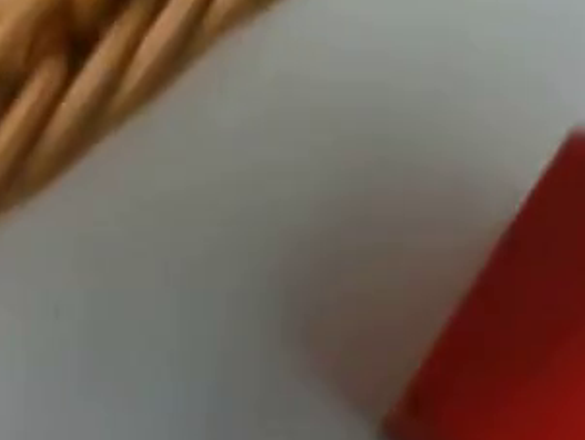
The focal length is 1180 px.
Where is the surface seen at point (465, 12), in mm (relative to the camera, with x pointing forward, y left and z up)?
(227, -33, 39)

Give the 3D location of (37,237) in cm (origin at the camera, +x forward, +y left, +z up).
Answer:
(21.2, 4.5, -0.3)

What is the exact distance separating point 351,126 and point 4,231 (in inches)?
2.57

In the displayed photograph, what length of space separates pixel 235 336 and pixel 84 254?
3.0 cm

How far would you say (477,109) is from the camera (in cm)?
22.1

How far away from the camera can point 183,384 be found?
0.668ft

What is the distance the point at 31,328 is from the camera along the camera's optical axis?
0.675ft

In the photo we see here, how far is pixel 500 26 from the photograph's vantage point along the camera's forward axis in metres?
0.226

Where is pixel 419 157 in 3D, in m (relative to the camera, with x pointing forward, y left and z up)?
(0.217, -0.023, 0.011)

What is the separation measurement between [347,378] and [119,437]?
0.041 meters

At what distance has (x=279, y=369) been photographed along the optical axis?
0.206m

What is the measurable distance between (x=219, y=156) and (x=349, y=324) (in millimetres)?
39

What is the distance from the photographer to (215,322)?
0.207 m

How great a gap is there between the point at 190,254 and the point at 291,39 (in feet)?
0.151

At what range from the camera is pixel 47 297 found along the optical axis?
0.681 feet

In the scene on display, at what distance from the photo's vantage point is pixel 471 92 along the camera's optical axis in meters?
0.222

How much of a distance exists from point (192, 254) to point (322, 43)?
0.048m

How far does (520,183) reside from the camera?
0.217m
